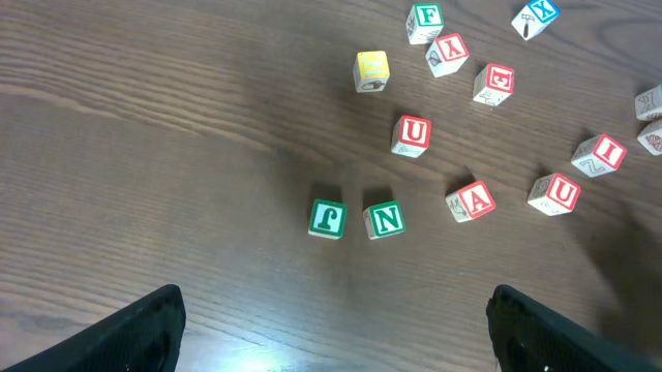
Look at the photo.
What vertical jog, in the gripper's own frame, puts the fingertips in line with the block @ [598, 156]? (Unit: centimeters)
The up/down move of the end effector in its own frame that lines it up with the block @ [598, 156] is 5 cm down.
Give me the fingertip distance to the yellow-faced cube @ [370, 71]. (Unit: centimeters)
Close to 30 cm.
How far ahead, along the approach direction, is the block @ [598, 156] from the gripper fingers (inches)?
10 in more.
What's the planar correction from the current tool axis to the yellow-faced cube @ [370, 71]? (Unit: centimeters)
You'd move 4 cm to the right and 3 cm up.
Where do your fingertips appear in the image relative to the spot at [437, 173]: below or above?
In the image, the fingertips are below the spot at [437, 173].
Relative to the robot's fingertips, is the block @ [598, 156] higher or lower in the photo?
In the photo, the block @ [598, 156] appears higher than the robot's fingertips.
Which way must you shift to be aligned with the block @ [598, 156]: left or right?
Right, no doubt.
